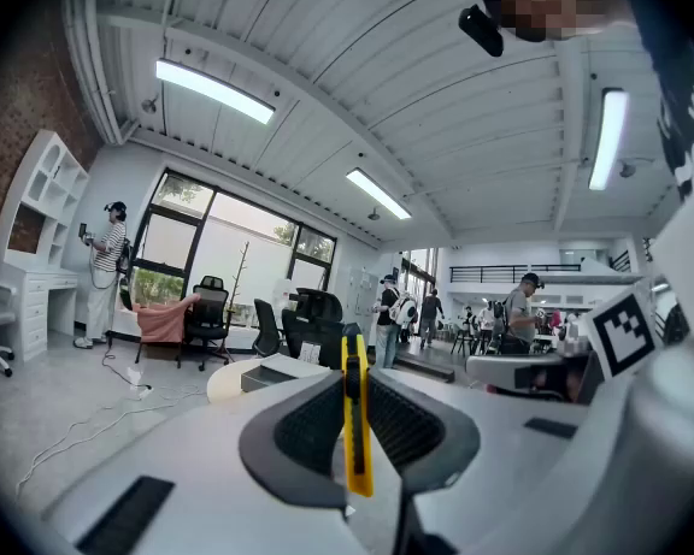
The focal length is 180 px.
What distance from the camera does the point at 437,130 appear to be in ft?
4.772

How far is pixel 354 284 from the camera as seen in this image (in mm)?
3577

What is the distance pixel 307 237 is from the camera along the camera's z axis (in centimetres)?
374.3

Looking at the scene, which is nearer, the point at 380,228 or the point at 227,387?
the point at 227,387

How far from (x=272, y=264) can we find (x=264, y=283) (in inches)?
15.56

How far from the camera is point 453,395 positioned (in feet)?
0.209

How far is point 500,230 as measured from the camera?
2.669 metres

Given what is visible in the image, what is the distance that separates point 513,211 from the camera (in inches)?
86.35

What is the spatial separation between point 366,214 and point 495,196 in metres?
2.273

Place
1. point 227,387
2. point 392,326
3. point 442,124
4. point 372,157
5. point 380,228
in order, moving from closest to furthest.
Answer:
point 227,387, point 442,124, point 372,157, point 392,326, point 380,228

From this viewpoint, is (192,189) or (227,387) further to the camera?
(192,189)

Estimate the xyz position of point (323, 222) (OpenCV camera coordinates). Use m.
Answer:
(-0.488, -1.155, 3.687)

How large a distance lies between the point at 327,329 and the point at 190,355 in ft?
7.762

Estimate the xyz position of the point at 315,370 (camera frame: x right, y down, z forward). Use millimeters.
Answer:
(-127, 367, 665)

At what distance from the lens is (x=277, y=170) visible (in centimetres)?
255.1

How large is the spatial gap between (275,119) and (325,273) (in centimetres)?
295.9

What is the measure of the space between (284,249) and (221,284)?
4.476 feet

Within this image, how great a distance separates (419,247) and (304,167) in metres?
2.795

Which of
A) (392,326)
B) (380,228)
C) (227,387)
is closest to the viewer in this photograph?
(227,387)

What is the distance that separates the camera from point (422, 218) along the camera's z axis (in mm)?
3193

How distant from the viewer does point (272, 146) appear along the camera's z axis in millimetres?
2052

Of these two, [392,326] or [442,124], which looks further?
[392,326]

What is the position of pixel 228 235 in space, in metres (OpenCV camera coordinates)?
(-2.020, -0.727, 2.762)
